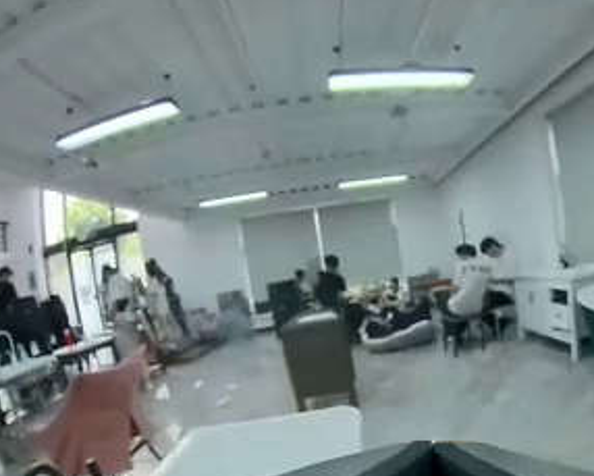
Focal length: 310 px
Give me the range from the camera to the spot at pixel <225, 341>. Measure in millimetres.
6135 mm.

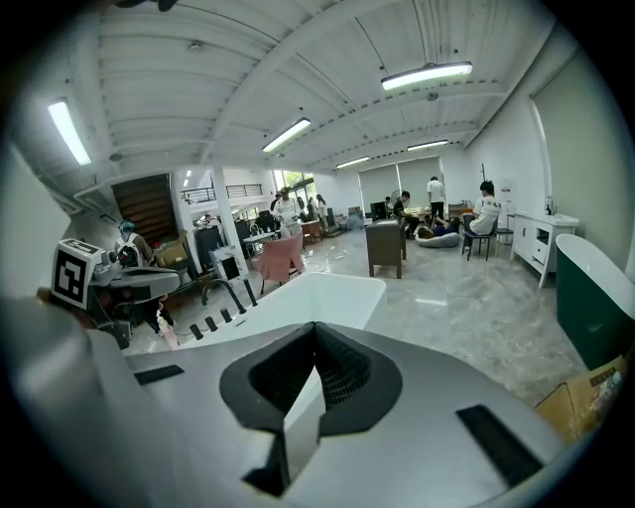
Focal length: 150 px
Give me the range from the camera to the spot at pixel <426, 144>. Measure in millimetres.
3049 mm.

